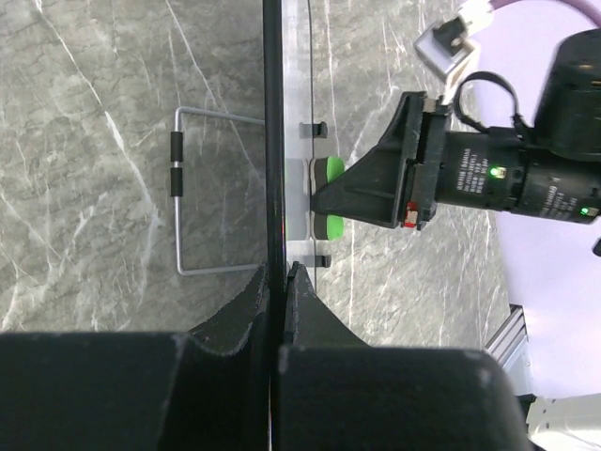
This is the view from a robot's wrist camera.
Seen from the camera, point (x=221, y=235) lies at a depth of 0.361 m.
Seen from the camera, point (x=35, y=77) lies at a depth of 0.267 m.
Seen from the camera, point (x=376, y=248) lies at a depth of 0.507 m.
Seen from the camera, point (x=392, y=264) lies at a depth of 0.529 m.
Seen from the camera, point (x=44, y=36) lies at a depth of 0.271 m.
